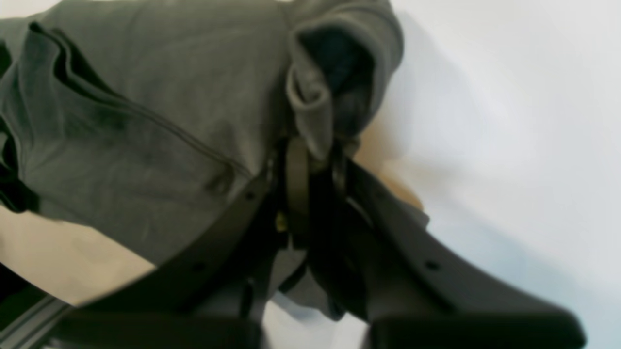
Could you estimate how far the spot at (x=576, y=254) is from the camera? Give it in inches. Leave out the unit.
5.3
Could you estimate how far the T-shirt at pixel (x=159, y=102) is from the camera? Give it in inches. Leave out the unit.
5.8
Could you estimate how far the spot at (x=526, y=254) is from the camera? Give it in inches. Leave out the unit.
5.5
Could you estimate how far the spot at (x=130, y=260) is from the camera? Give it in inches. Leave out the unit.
8.5
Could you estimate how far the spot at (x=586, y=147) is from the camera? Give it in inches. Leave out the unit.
4.6
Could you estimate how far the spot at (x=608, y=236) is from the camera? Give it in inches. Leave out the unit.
5.0
